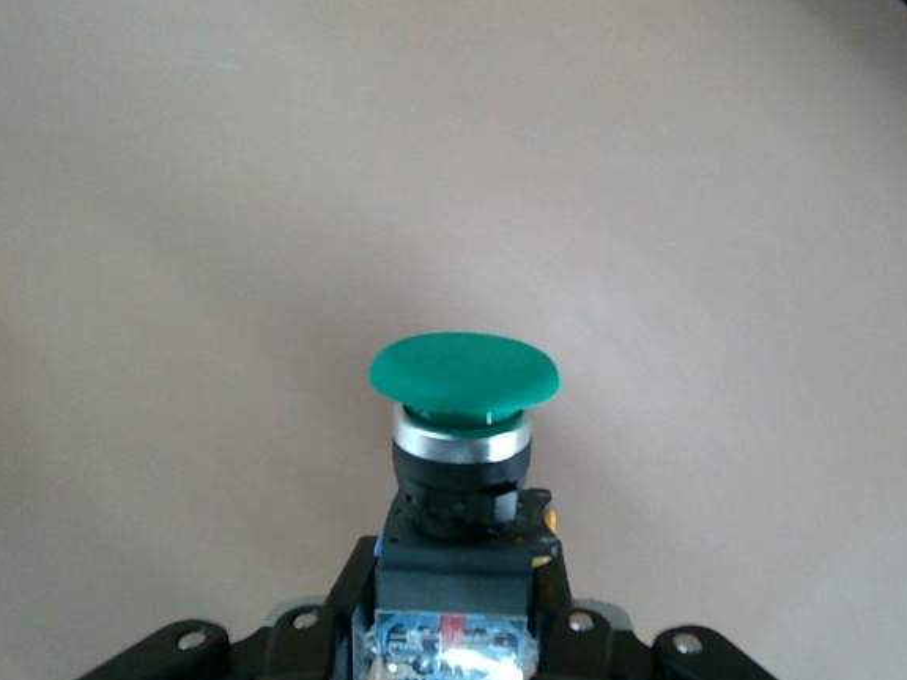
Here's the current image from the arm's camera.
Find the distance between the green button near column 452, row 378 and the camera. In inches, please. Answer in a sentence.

From where the picture was taken, the green button near column 452, row 378 is about 4.8 inches away.

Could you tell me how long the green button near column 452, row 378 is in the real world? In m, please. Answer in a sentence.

From one end to the other, the green button near column 452, row 378 is roughly 0.039 meters.

